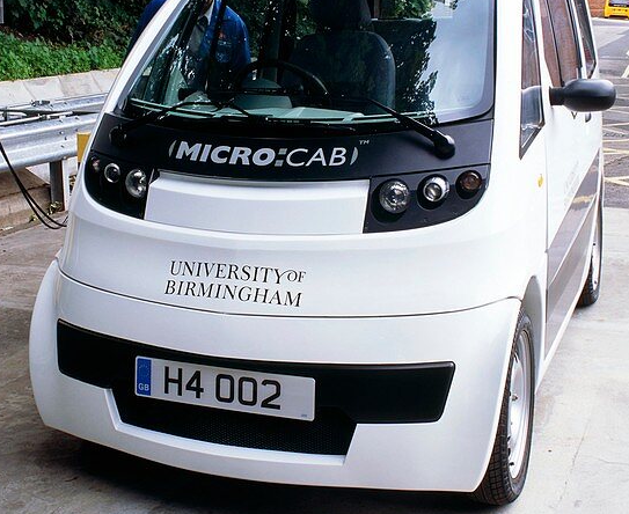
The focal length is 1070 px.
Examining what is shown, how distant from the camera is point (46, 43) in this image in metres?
14.0

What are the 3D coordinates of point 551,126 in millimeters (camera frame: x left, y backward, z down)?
(-923, -4117, -507)

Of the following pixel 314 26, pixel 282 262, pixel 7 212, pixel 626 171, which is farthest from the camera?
pixel 626 171

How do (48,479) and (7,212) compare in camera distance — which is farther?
(7,212)

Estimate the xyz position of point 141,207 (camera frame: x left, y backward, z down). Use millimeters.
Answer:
(588, -3628, -169)

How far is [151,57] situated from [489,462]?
1976 mm

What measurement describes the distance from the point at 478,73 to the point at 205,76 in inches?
41.2

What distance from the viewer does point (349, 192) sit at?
11.1 feet

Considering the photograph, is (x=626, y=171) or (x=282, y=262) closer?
(x=282, y=262)

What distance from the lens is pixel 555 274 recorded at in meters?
4.22

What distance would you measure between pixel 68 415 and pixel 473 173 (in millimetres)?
1594

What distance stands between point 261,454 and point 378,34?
1593 mm

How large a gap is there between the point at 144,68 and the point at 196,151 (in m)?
0.64

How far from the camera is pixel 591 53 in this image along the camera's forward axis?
584cm

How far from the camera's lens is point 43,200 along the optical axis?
8654 millimetres

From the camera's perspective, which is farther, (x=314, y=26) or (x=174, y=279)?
(x=314, y=26)

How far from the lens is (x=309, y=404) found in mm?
3310

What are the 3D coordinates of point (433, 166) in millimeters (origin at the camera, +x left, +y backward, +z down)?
(-382, -3403, -292)

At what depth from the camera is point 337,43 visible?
3.95 meters

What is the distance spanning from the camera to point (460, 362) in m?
3.28

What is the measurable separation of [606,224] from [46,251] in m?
4.27

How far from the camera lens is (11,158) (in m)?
7.18

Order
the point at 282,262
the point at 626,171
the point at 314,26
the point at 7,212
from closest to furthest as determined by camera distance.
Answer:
the point at 282,262
the point at 314,26
the point at 7,212
the point at 626,171
